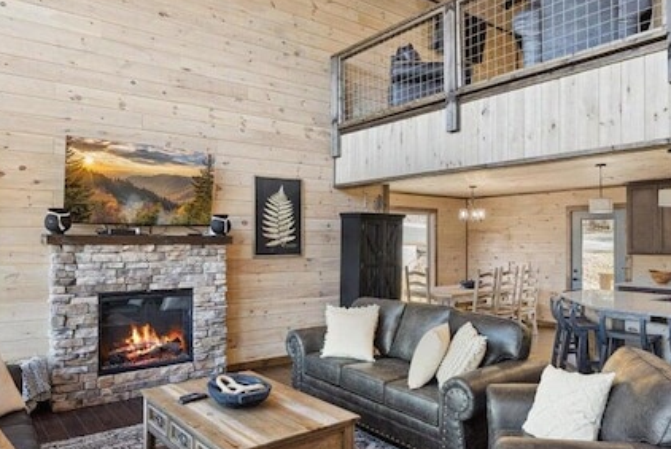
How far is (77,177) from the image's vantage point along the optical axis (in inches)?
189

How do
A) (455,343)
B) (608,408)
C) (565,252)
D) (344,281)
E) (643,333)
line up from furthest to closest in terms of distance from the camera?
(565,252) → (344,281) → (643,333) → (455,343) → (608,408)

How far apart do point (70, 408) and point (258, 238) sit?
8.09ft

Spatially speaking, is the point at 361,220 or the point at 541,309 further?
the point at 541,309

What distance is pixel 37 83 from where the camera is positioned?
4.74m

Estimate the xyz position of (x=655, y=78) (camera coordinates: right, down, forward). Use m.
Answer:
(2.15, -0.97, 3.29)

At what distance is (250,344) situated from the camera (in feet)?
19.2

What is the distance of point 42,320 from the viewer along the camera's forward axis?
4655mm

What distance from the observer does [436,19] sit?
212 inches

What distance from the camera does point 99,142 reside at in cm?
494

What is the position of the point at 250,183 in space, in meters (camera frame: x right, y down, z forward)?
(-0.96, -0.45, 5.89)

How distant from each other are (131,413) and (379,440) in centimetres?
222

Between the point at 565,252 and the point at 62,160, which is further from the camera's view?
the point at 565,252

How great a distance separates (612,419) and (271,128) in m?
4.82

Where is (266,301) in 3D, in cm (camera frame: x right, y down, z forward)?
(-80, 92, 599)

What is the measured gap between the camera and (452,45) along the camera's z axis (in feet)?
15.5

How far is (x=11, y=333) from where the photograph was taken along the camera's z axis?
4.51 m

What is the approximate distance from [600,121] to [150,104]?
4165 mm

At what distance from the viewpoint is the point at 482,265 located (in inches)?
380

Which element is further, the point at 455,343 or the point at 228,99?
the point at 228,99

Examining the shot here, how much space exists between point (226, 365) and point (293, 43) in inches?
151

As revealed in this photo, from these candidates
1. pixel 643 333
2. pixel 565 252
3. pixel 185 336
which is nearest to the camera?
pixel 643 333

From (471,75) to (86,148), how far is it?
363 centimetres
